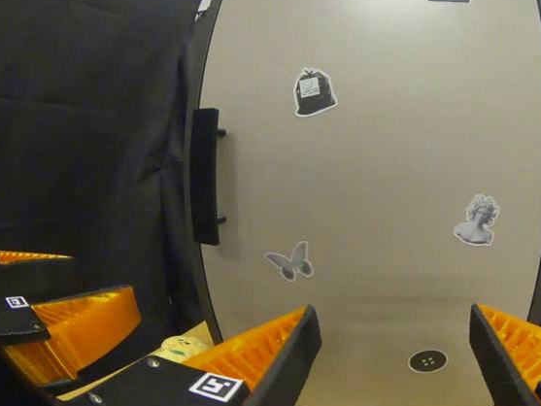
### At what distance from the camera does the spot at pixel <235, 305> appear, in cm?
35.3 centimeters

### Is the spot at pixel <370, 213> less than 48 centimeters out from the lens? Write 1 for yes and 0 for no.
1

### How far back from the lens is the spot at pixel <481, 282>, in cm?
23.0 centimeters

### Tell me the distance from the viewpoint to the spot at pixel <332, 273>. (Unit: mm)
294 millimeters

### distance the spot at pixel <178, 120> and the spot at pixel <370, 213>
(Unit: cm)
97.7 centimeters

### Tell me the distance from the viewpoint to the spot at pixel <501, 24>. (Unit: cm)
18.0 centimeters

